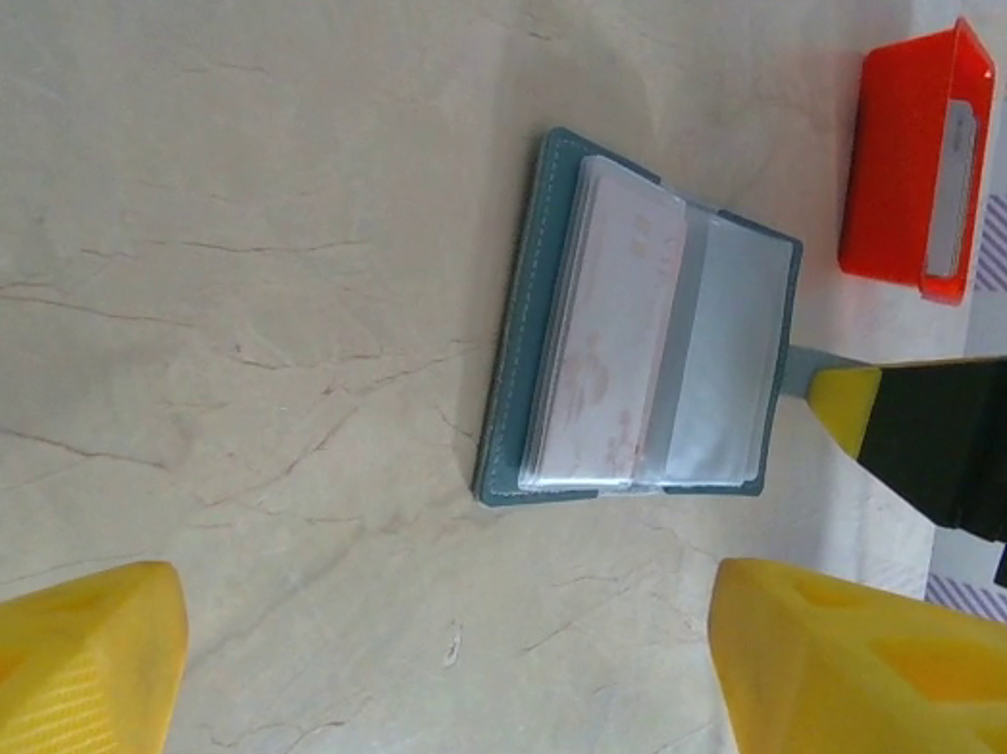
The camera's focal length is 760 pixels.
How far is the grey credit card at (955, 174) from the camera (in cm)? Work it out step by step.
True size ≈ 9.0 cm
Edge pixels: (940, 278), (966, 103)
Size in the image = √((966 - 940)² + (278 - 103)²) = 177 px
Distance = focal length · true size / size in the image = 760 · 9.0 / 177 = 38.6 cm
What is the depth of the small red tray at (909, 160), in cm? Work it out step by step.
True size ≈ 12.0 cm
Edge pixels: (901, 286), (936, 31)
Size in the image = √((936 - 901)² + (286 - 31)²) = 257 px
Distance = focal length · true size / size in the image = 760 · 12.0 / 257 = 35.5 cm
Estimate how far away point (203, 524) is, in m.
0.15
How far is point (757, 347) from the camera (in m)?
0.29
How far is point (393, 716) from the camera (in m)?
0.19
